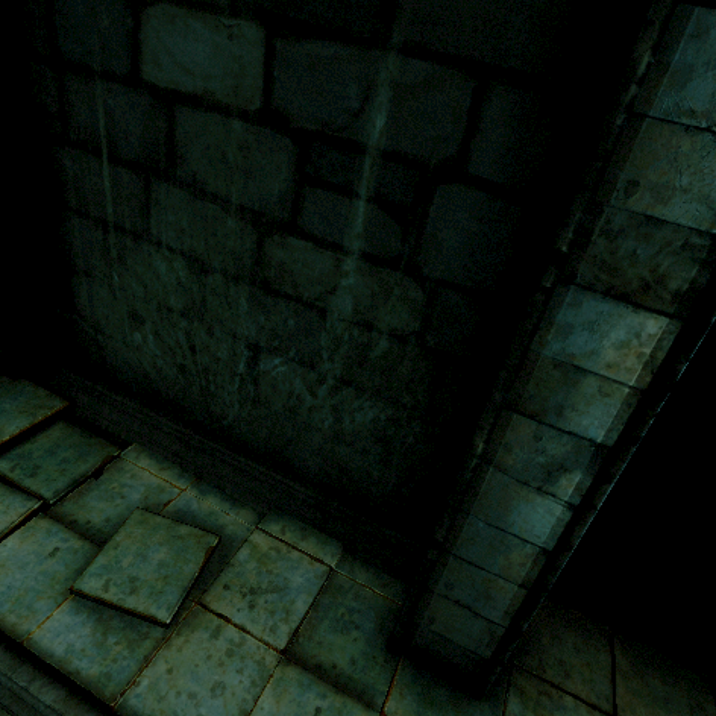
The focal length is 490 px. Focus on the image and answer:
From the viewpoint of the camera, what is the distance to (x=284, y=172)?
3443 mm

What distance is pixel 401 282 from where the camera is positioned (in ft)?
11.3

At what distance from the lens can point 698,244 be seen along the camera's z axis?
6.69 ft

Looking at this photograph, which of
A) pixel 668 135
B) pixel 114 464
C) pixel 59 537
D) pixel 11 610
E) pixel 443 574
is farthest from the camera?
pixel 114 464

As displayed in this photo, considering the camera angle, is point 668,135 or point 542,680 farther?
point 542,680

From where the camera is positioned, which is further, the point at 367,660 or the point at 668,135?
the point at 367,660

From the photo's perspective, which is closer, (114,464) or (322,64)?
(322,64)

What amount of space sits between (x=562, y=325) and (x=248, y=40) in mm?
2683

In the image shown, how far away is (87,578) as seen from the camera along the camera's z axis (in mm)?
3749

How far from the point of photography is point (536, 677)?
12.6 feet

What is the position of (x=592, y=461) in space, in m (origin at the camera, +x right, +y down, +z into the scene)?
(1.26, 0.55, 2.60)

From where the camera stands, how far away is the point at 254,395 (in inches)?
181

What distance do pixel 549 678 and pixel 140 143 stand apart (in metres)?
5.29

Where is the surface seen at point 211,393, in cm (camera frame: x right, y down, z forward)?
(-144, 34, 483)

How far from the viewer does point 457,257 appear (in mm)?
3204

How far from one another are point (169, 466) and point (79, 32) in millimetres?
3734

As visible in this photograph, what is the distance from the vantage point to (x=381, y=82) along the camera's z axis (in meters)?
2.91

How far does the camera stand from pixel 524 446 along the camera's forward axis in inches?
107

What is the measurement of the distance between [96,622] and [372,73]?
13.8 ft

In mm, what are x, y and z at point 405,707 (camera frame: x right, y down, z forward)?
(344, 2470, 3503)

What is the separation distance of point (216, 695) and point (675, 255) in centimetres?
382

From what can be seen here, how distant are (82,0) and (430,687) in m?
5.62

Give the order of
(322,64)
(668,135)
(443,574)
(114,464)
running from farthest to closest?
1. (114,464)
2. (443,574)
3. (322,64)
4. (668,135)
